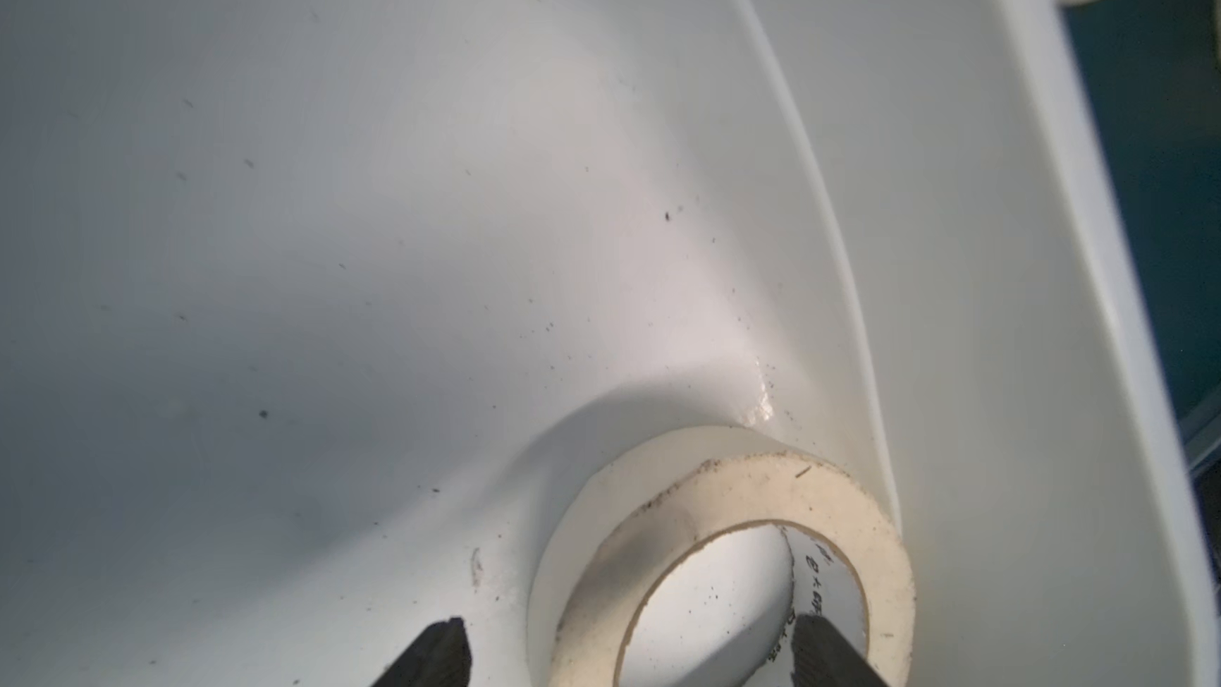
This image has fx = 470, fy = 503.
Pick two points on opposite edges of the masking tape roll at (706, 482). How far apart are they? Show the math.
Real size ≈ 11.4 cm
Edge pixels: (533, 586), (913, 586)
Size in pixels = 913 - 533 = 380 px
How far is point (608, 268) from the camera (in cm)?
13.6
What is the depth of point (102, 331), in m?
0.107
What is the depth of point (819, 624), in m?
0.085
